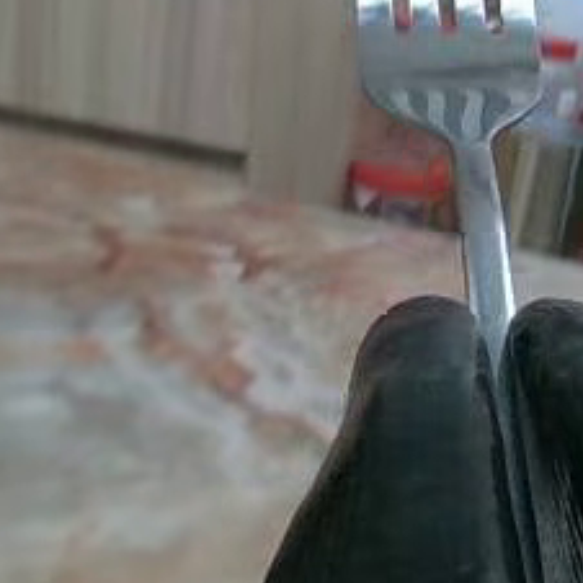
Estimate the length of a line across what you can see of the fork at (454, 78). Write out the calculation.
True size ~ 2.2 cm
Edges: (363, 84), (541, 73)
Size in pixels = sqrt((541 - 363)**2 + (84 - 73)**2) = 178 px
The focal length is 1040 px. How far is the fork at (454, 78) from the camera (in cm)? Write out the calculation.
Depth = focal length * true size / size in pixels = 1040 * 2.2 / 178 = 12.9 cm
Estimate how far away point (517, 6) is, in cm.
13.2
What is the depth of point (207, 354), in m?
0.509
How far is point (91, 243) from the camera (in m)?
0.655
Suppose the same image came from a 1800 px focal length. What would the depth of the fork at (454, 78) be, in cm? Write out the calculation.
Depth = focal length * true size / size in pixels = 1800 * 2.2 / 178 = 22.2 cm
